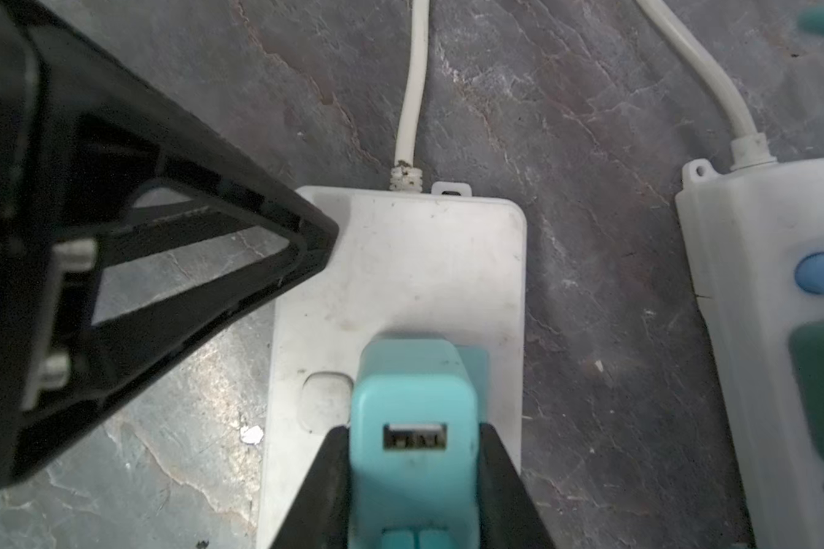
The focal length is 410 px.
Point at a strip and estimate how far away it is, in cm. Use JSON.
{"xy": [410, 251], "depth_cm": 12.8}
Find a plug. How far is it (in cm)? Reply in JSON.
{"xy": [413, 379], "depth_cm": 8.3}
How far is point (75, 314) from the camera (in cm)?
6.9
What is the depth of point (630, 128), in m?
0.17
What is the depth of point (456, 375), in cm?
8.4
